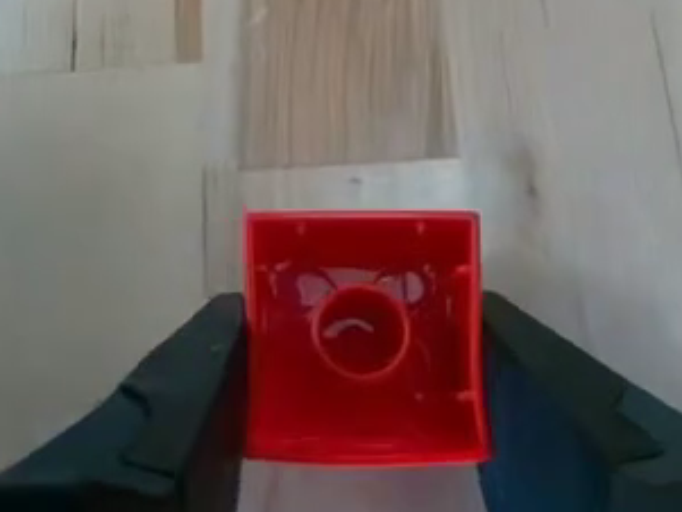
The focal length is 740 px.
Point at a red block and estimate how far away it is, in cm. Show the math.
Pixel: (365, 381)
Edge pixels: (364, 213), (368, 464)
Span in pixels = sqrt((368 - 364)^2 + (464 - 213)^2) = 251 px
Physical span ≈ 3.2 cm
Depth = focal length * physical span / span in pixels = 740 * 3.2 / 251 = 9.4 cm
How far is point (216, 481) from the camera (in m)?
0.08
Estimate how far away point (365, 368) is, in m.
0.10
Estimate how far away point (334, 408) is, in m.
0.09
